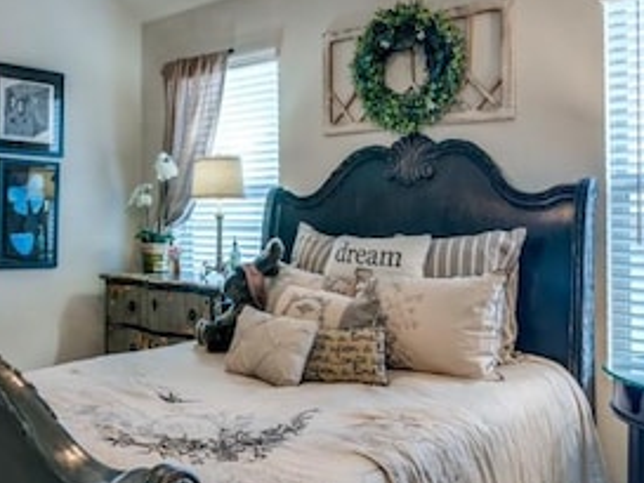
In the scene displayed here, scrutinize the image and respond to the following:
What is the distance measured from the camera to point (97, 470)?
137 centimetres

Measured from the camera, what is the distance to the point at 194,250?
16.2ft

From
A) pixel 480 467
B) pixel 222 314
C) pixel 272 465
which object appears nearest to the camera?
pixel 272 465

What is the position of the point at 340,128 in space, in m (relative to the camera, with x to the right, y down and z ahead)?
(0.07, -0.63, 4.12)

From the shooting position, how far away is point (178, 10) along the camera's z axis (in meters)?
4.81

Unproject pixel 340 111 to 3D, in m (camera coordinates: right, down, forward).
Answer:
(0.08, -0.73, 4.12)

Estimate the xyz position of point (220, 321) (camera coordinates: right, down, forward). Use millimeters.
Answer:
(-470, 357, 3243)

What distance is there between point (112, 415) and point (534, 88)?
8.06 feet

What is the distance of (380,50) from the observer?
153 inches

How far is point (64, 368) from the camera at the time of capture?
271 cm

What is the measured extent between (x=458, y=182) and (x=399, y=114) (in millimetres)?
471

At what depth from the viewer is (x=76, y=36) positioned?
14.9ft

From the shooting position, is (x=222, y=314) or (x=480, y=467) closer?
(x=480, y=467)

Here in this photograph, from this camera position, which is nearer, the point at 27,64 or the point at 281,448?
the point at 281,448

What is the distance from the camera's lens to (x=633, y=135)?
344cm

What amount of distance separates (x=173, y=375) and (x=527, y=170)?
1912 millimetres

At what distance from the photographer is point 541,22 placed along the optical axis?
3.55 metres

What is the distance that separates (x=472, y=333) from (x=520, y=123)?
116 centimetres

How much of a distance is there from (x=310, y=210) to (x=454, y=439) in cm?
206

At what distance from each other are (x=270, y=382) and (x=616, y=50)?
2095 mm

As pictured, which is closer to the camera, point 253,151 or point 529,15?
point 529,15

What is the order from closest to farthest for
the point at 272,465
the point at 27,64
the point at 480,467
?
the point at 272,465 → the point at 480,467 → the point at 27,64

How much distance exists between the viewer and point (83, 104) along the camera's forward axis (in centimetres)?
462
